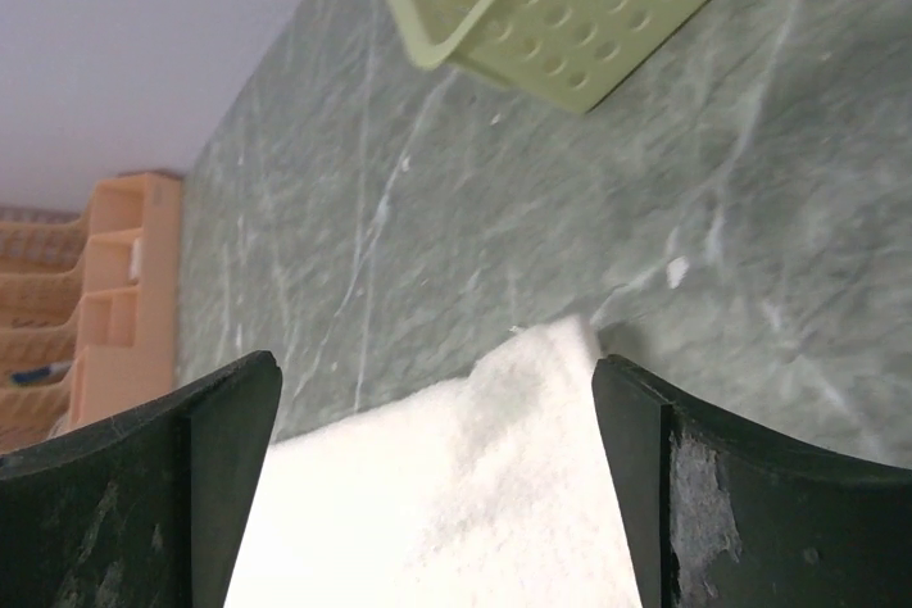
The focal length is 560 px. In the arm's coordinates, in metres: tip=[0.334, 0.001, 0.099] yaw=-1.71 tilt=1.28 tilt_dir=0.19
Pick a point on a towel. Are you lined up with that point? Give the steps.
Towel: at (436, 504)
Spot straight below the gripper: (624, 389)
Error right in the picture ≈ -0.108 m
Error up in the picture ≈ -0.048 m
Picture right, in the arm's axes = (cos(yaw), sin(yaw)) = (cos(-1.71), sin(-1.71)) = (-0.139, -0.990)
Picture up, in the arm's axes = (-sin(yaw), cos(yaw)) = (0.990, -0.139)
Move = error right * picture right + error up * picture up = -0.108 * (-0.139, -0.990) + (-0.048) * (0.990, -0.139) = (-0.033, 0.114) m
Goal = tip + move = (0.334, 0.001) + (-0.033, 0.114) = (0.301, 0.115) m
Distance to move = sqrt((-0.033)^2 + 0.114^2) = 0.119 m
Lined up (within 0.02 m)? 0.119 >= 0.02, so no
